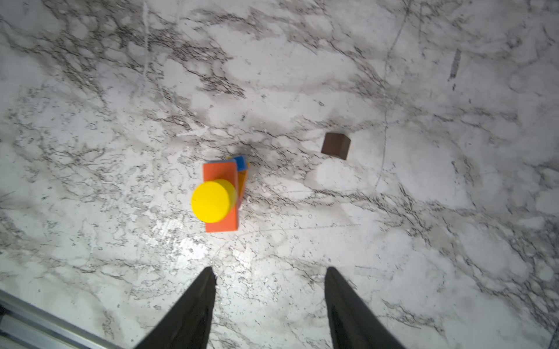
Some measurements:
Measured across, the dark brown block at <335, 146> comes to four centimetres.
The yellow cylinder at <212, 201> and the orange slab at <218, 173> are four centimetres apart.
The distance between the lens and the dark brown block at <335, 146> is twenty-seven centimetres.
